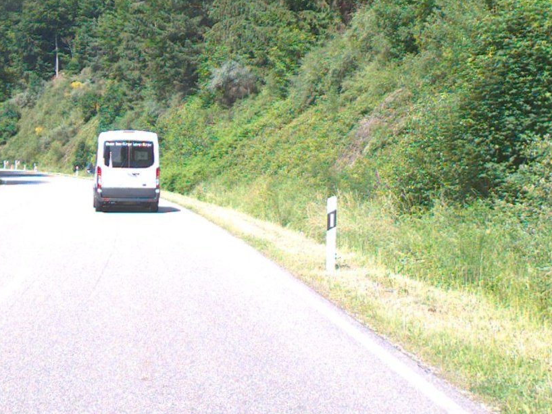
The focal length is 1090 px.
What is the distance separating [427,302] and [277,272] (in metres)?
3.81

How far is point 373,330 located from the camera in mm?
10459

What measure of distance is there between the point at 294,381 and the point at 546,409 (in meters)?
1.81

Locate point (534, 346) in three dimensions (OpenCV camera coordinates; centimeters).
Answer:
(219, 113, 960)

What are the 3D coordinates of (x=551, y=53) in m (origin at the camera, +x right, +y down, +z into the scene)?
(5.06, -2.70, 20.62)

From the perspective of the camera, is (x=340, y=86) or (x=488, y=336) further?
(x=340, y=86)

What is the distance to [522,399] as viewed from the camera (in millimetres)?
7255

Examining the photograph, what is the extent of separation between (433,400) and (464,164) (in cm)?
1342

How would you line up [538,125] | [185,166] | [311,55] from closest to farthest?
1. [538,125]
2. [311,55]
3. [185,166]

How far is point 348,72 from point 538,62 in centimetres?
3014

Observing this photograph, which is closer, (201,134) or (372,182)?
(372,182)

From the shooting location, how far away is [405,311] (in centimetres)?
1143

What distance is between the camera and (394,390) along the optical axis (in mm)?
7689

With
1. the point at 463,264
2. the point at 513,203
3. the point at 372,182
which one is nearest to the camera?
the point at 463,264

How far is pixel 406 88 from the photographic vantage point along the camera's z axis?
123ft

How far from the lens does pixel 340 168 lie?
34.9 meters

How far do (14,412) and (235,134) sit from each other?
53.7 metres

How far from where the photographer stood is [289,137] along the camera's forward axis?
49.0m

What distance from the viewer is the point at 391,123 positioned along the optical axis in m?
33.8

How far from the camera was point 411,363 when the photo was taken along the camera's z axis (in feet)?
28.8

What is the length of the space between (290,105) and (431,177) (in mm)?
34936

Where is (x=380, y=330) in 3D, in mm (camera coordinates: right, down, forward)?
(995, 1130, 10685)

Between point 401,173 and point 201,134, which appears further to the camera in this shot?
point 201,134
